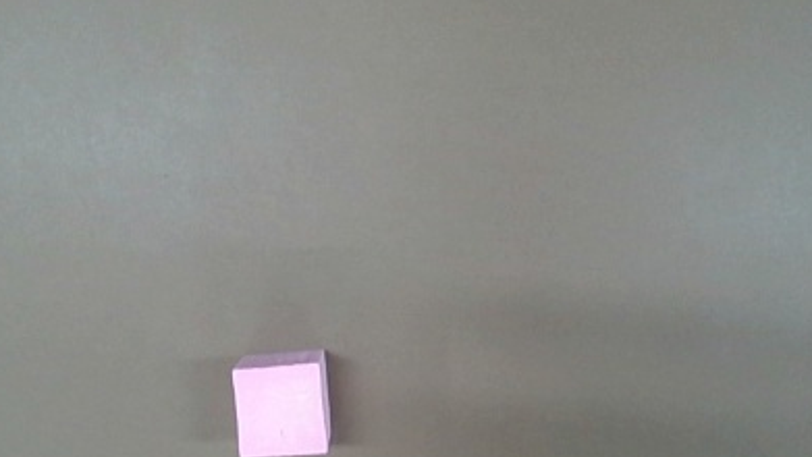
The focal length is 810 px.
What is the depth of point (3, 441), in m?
0.599
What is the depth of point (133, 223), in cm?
58.5
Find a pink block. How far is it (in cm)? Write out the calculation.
Pixel: (281, 397)
Endpoints: (237, 408), (326, 401)
Apparent span = √((326 − 237)² + (408 − 401)²) = 89 px
Real span ≈ 6.0 cm
Depth = focal length × real span ÷ apparent span = 810 × 6.0 ÷ 89 = 54.6 cm
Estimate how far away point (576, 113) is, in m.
0.583
